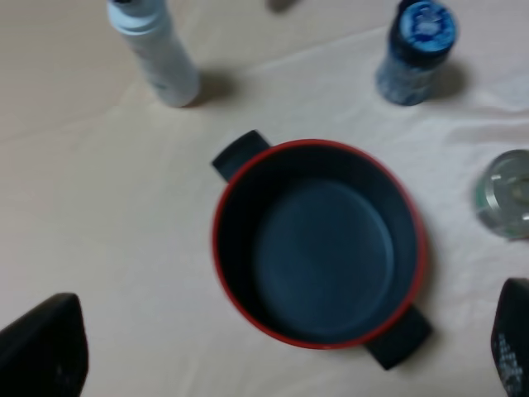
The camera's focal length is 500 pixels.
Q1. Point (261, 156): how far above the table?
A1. 2.7 inches

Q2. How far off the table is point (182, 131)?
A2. 0.0 inches

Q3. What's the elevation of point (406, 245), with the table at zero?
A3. 1.8 inches

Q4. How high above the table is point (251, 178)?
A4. 2.2 inches

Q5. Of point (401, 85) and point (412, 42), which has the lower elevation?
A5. point (401, 85)

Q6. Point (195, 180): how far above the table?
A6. 0.0 inches

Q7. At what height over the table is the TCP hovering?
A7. 10.9 inches

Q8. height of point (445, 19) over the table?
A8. 3.1 inches

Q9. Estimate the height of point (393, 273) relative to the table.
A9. 0.7 inches

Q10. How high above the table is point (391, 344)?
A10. 2.5 inches

